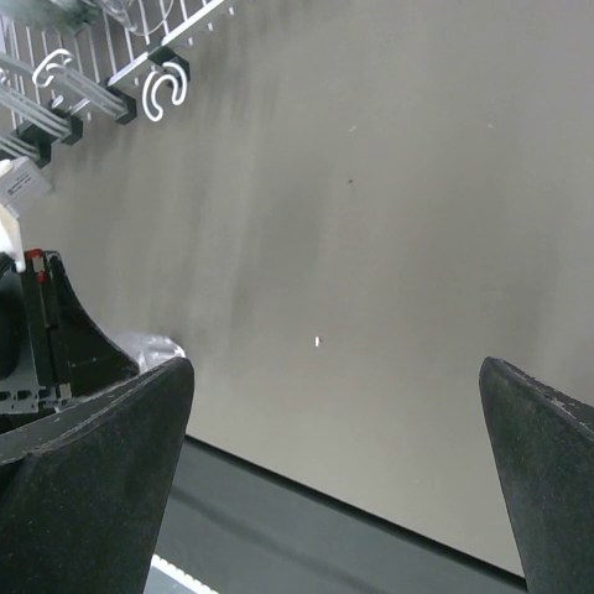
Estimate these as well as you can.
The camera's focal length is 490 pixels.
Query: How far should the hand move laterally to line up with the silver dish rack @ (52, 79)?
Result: Should be 241 millimeters to the left.
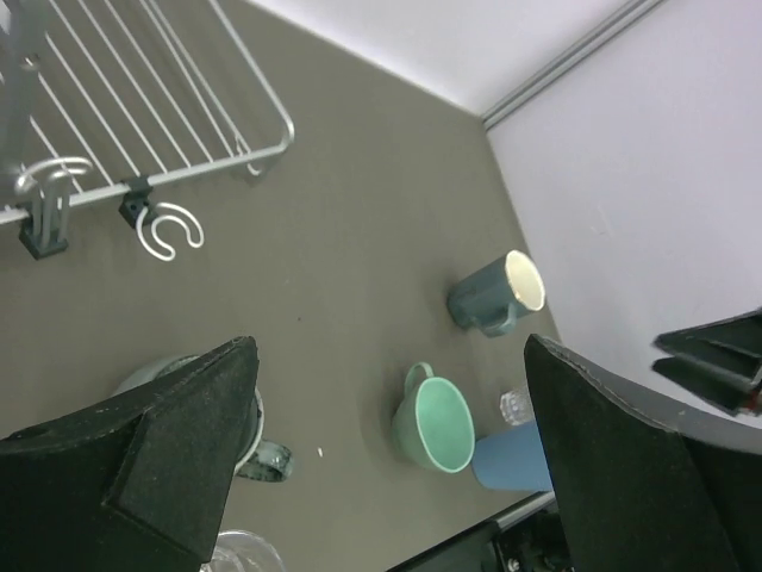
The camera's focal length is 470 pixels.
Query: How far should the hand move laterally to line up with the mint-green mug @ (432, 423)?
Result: Should be 49 millimeters to the right.
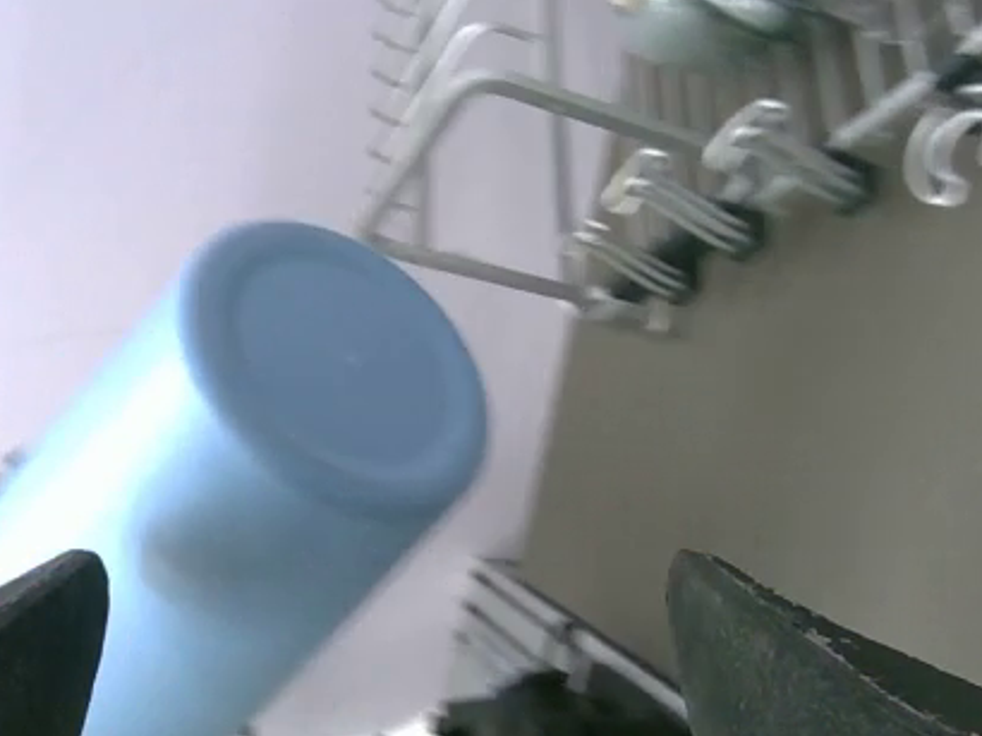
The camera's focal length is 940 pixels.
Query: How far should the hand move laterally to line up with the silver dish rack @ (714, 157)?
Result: Should be 149 millimeters to the right.
